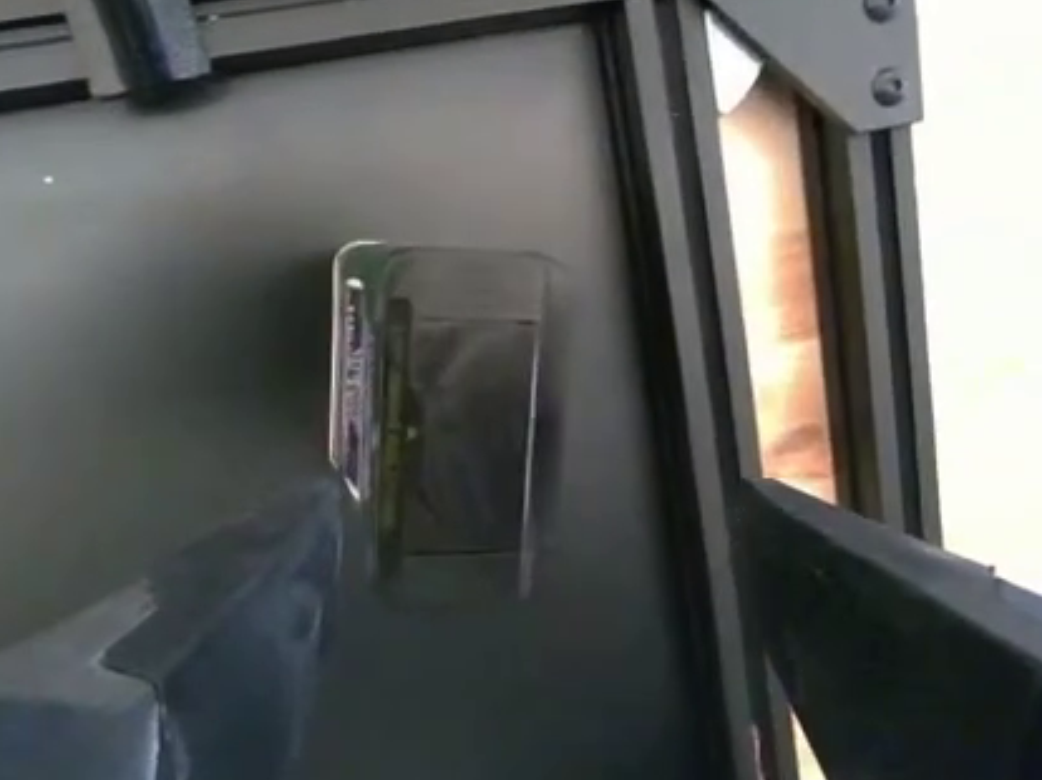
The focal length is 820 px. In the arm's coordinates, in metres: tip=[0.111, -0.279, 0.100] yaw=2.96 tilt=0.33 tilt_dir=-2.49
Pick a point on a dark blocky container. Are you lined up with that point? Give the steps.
Dark blocky container: pixel (441, 418)
Going straight down, the gripper lands at: (507, 479)
Error right in the picture ≈ -0.011 m
Error up in the picture ≈ 0.009 m
Picture right, in the arm's axes = (cos(yaw), sin(yaw)) = (cos(2.96), sin(2.96)) = (-0.984, 0.181)
Picture up, in the arm's axes = (-sin(yaw), cos(yaw)) = (-0.181, -0.984)
Move = error right × picture right + error up × picture up = -0.011 × (-0.984, 0.181) + 0.009 × (-0.181, -0.984) = (0.009, -0.011) m
Goal = tip + move = (0.111, -0.279) + (0.009, -0.011) = (0.120, -0.290) m
Distance to move = √(0.009² + (-0.011)²) = 0.014 m
Lined up (within 0.02 m)? 0.014 < 0.02, so yes
